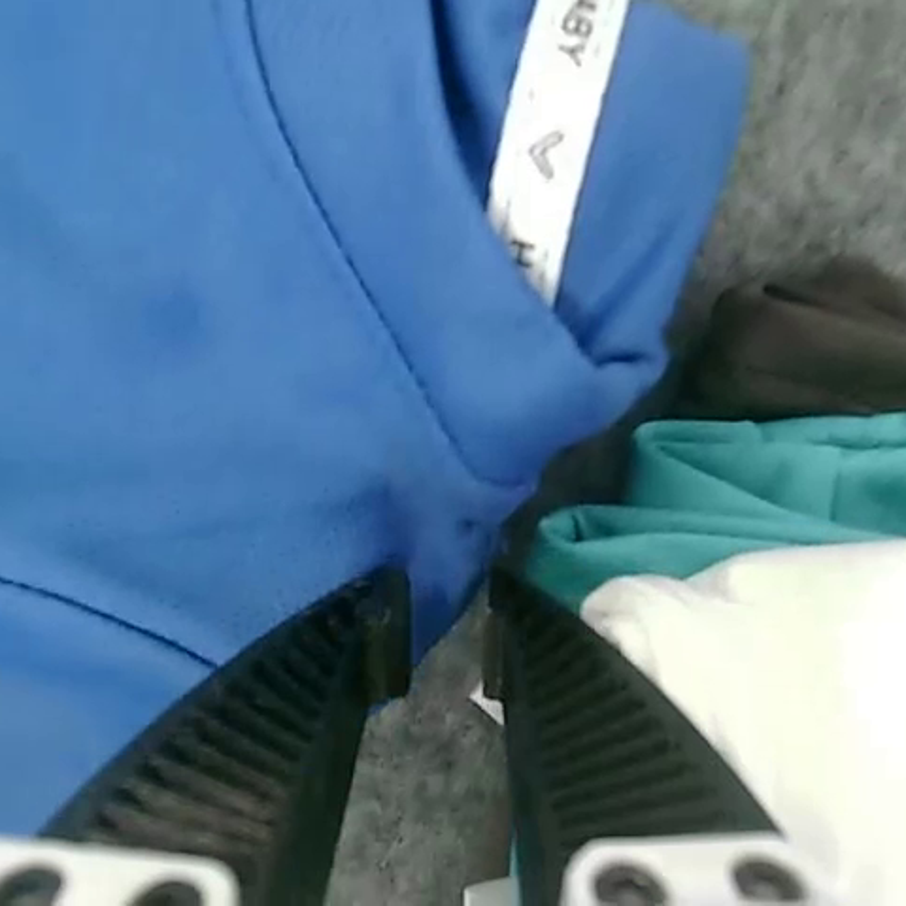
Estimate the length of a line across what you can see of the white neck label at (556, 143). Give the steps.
Physical size ≈ 1.2 cm
Edges: (503, 131), (589, 152)
Size in the image = sqrt((589 - 503)^2 + (152 - 131)^2) = 89 px
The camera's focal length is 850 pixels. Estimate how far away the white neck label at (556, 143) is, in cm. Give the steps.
Depth = focal length * physical size / size in the image = 850 * 1.2 / 89 = 11.5 cm
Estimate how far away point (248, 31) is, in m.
0.117
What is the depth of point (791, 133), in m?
0.136
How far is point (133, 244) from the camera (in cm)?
12.2
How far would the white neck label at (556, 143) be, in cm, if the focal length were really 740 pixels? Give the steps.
Depth = focal length * physical size / size in the image = 740 * 1.2 / 89 = 10.0 cm
